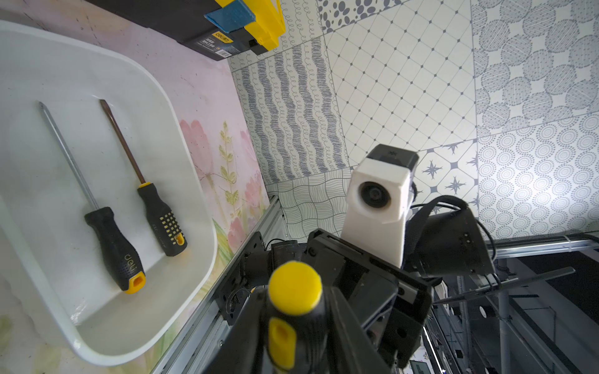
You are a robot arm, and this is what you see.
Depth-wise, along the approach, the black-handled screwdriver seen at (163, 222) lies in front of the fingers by 151 millimetres.
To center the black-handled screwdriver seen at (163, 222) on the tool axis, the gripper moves 165 millimetres to the left and 73 millimetres down.
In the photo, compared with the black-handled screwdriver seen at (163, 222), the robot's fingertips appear lower.
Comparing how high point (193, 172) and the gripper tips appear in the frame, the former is higher.
